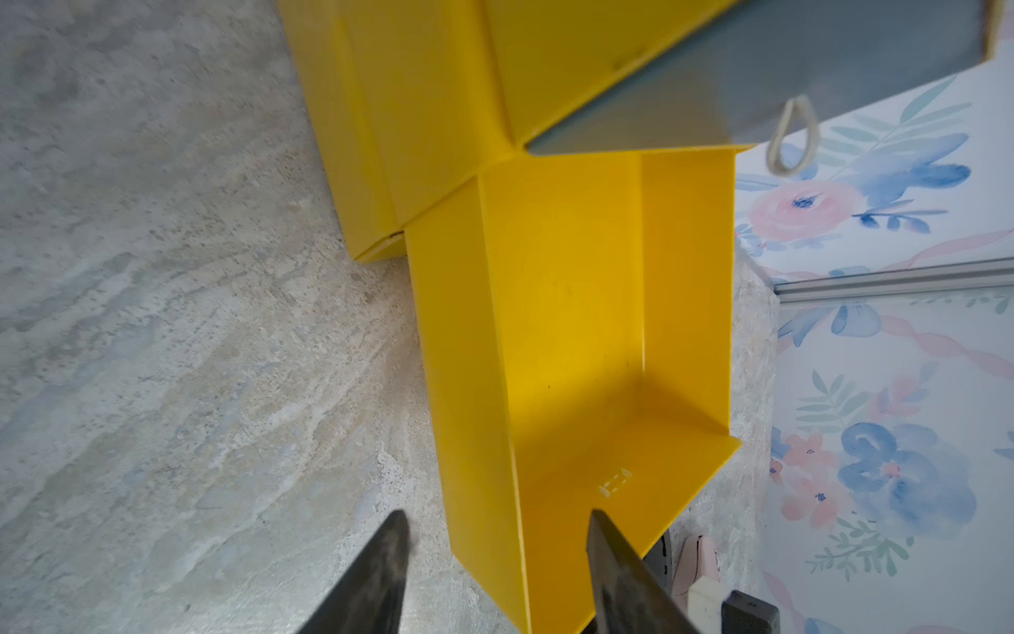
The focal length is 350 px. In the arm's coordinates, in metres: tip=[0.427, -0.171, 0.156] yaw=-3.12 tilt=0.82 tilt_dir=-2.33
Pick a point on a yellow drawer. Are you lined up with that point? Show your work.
Yellow drawer: pixel (571, 329)
Going straight down, the gripper lands at: (357, 430)
Offset right in the image ~ 0.107 m
Offset up in the image ~ 0.055 m
Image right, in the arm's axes = (cos(yaw), sin(yaw)) = (cos(-3.12), sin(-3.12)) = (-1.000, -0.022)
Image up, in the arm's axes = (-sin(yaw), cos(yaw)) = (0.022, -1.000)
Move = offset right * image right + offset up * image up = 0.107 * (-1.000, -0.022) + 0.055 * (0.022, -1.000) = (-0.106, -0.057) m
Target = tip + move = (0.427, -0.171) + (-0.106, -0.057) = (0.321, -0.228) m
Length of the move = sqrt((-0.106)**2 + (-0.057)**2) = 0.120 m
Lined up (within 0.02 m)? 0.120 >= 0.02, so no
